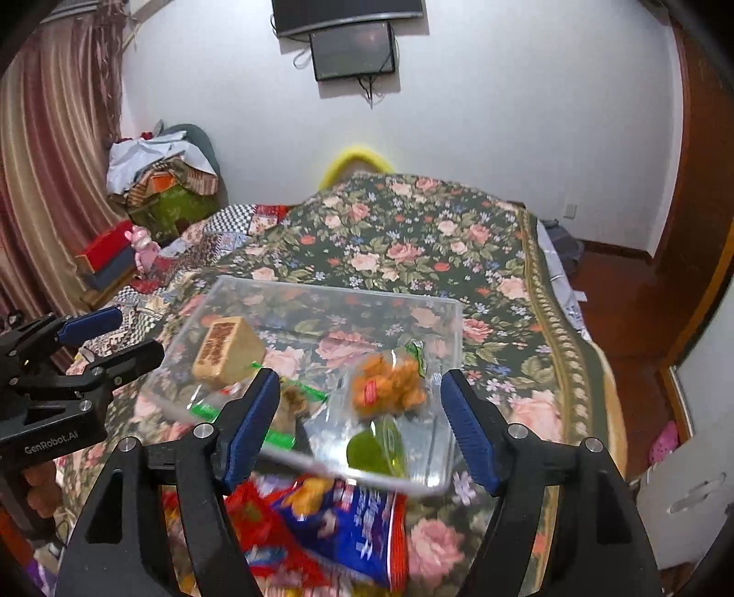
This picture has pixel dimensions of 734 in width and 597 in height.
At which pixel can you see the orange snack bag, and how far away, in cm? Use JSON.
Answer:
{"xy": [390, 383], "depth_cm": 21.7}

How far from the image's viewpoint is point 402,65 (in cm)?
98.2

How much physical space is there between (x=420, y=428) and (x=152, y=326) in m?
0.70

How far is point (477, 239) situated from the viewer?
1.696 ft

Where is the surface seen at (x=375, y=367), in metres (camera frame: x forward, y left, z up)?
(0.231, -0.013, -0.051)

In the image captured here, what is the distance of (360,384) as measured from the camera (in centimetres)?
23.0

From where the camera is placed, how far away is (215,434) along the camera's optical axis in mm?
71

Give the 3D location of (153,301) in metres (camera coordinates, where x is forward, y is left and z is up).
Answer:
(0.657, 0.585, 0.011)

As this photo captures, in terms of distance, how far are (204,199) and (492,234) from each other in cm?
157.0

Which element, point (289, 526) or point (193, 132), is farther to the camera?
point (193, 132)

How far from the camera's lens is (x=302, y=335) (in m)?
0.32

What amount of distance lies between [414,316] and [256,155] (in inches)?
62.88

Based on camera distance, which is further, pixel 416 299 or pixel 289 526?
pixel 416 299

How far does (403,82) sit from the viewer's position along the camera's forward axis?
3.428 feet

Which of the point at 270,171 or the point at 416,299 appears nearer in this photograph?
the point at 416,299

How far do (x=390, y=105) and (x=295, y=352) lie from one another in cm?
135.3

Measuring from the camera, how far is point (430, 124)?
1173 mm

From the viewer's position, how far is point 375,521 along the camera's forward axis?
0.478ft

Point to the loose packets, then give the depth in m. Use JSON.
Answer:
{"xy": [330, 519], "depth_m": 0.134}
